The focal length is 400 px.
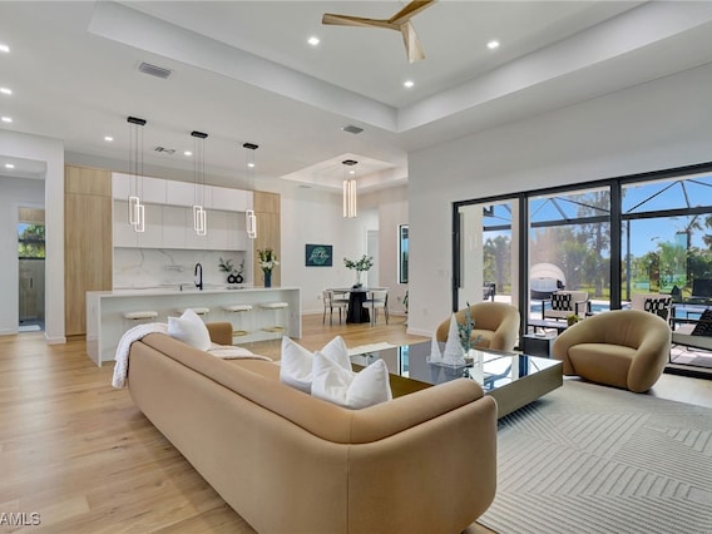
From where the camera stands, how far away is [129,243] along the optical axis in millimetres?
7795

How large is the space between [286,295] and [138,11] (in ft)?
14.9

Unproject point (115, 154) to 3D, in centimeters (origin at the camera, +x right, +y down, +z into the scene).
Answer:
(-466, -218, 774)

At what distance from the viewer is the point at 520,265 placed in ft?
19.8

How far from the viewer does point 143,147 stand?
7332 mm

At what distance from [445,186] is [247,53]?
371 centimetres

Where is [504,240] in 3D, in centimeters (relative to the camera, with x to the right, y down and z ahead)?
(240, -44, 647)

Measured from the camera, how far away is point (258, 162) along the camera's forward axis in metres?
8.38

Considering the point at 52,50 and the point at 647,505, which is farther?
the point at 52,50

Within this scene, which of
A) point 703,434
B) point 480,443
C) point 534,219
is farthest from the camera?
point 534,219

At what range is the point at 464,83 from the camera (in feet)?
17.8

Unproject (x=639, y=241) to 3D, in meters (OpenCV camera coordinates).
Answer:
(3.45, -0.31, 4.87)

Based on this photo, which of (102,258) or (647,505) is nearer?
(647,505)

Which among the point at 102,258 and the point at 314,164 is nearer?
the point at 102,258

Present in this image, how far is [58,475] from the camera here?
7.75ft

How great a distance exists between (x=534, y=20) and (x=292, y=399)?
4.52 metres

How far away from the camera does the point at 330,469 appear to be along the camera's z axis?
4.25 ft

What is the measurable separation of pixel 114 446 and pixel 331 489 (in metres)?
2.20

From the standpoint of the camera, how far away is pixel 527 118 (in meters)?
5.75

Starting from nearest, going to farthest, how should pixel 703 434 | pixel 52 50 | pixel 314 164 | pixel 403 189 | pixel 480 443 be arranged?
pixel 480 443 < pixel 703 434 < pixel 52 50 < pixel 314 164 < pixel 403 189

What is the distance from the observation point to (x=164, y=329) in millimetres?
3292

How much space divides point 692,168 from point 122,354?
6002 millimetres

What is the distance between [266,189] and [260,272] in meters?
2.26
